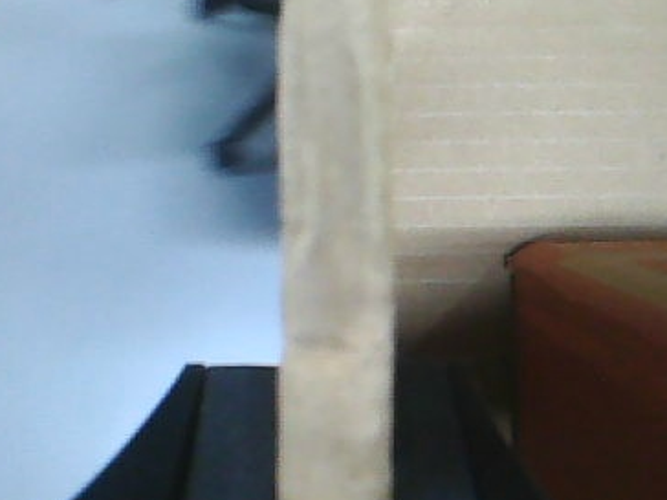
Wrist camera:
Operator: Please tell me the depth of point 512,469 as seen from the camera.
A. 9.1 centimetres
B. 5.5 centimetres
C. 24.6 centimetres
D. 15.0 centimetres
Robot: A
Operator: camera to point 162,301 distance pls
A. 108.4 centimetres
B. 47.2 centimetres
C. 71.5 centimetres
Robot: A
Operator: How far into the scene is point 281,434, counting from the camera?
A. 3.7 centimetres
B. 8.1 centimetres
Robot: B
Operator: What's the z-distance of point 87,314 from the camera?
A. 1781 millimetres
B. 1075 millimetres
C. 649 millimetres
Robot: B
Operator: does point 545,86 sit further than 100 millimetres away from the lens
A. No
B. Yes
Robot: B
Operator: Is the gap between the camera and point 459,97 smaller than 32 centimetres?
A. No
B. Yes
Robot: B
